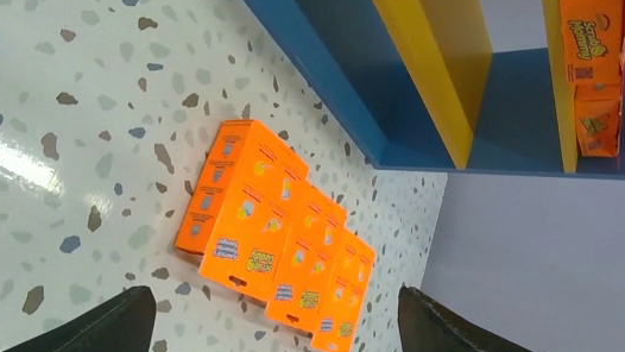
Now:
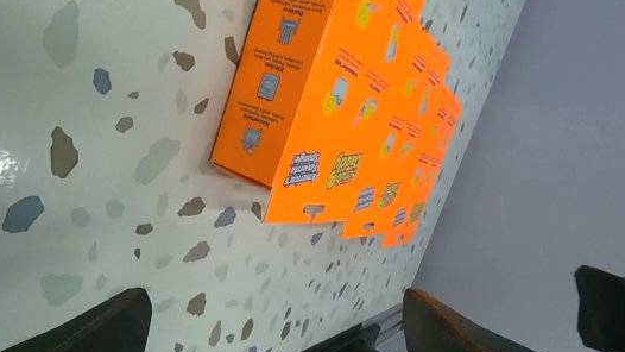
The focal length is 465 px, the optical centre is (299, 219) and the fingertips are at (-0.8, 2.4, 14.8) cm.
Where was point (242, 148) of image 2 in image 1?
[191, 235]
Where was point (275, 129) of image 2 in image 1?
[208, 223]
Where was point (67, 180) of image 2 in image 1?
[94, 233]
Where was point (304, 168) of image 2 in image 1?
[227, 249]
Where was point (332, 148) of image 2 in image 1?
[247, 242]
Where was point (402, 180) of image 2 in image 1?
[320, 292]
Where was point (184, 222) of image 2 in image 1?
[155, 282]
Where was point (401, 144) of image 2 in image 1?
[312, 261]
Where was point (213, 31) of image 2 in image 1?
[178, 176]
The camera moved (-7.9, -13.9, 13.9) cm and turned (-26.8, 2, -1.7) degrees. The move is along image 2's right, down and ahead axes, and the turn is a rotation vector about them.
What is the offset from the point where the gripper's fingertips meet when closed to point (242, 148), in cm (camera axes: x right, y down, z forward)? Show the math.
Same point in image 1: (191, 235)
Lens distortion: small
Corrected for the turn = (191, 235) rotated by (26.8, -2, 1.7) degrees = (164, -1)
Shift in y = -1 - 148 = -149 px
Pixels from centre = -1 - 219 = -220 px
Depth = (focal length · move down - pixels from centre · move ahead) / shift = (465 · (-13.9) - (-220) · 13.9) / (-149) = (-6463.5 - (-3058)) / (-149) = -3405.5 / (-149) = 22.9 cm
Right of the camera = (x - centre x) · depth / focal length = (242 - 299) · 22.9 / 465 = -2.8 cm
Down from the camera = (y - centre y) · depth / focal length = (148 - 219) · 22.9 / 465 = -3.5 cm
Offset = (right, down, depth) - fingertips = (-2.8, -3.5, 22.9) - (-0.8, 2.4, 14.8) = (-2.0, -5.9, 8.1) cm
If I closed now, would that point be between the fingertips? no
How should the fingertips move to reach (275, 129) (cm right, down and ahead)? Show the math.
Same point in image 1: (208, 223)
Lens distortion: small
Corrected for the turn = (208, 223) rotated by (26.8, -2, 1.7) degrees = (182, -15)
Shift in y = -15 - 129 = -144 px
Pixels from centre = -15 - 219 = -234 px
Depth = (focal length · move down - pixels from centre · move ahead) / shift = (465 · (-13.9) - (-234) · 13.9) / (-144) = (-6463.5 - (-3252.6)) / (-144) = -3210.9 / (-144) = 22.3 cm
Right of the camera = (x - centre x) · depth / focal length = (275 - 299) · 22.3 / 465 = -1.2 cm
Down from the camera = (y - centre y) · depth / focal length = (129 - 219) · 22.3 / 465 = -4.3 cm
Offset = (right, down, depth) - fingertips = (-1.2, -4.3, 22.3) - (-0.8, 2.4, 14.8) = (-0.4, -6.7, 7.5) cm
If I closed now, would that point be between the fingertips? no
